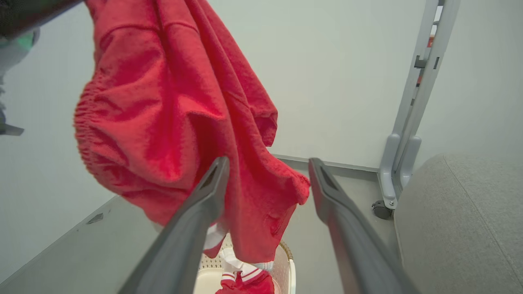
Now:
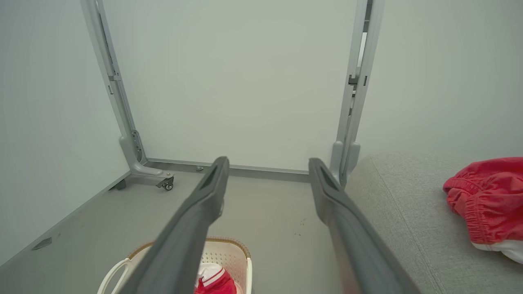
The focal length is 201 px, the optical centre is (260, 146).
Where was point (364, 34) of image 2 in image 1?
[440, 8]
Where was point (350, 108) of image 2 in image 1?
[413, 98]
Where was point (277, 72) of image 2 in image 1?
[327, 54]
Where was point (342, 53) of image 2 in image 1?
[409, 29]
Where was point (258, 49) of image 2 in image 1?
[307, 27]
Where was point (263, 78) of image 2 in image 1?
[310, 61]
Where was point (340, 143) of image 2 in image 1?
[397, 136]
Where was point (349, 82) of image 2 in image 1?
[416, 65]
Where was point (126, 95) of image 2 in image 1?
hidden
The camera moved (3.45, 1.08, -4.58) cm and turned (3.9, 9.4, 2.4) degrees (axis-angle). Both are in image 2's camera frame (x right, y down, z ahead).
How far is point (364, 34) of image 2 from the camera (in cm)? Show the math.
Same point in image 1: (440, 8)
Lens distortion: too large to triangulate
Depth by eye: about 67.3 cm
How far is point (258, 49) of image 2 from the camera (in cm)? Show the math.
Same point in image 1: (307, 27)
Lens distortion: small
Without the rotation = (307, 27) rotated by (-3.9, -9.4, -2.4) degrees = (268, 46)
Disparity in x = 268 - 258 = 10 px
Pixels from centre = 268 - 260 = 8 px
Depth = (focal length * move right - pixels from centre * move ahead) / disparity = (201 * 3.45 - 8 * (-4.58)) / 10 = (693.45 - (-36.64)) / 10 = 730.09 / 10 = 73.0 cm
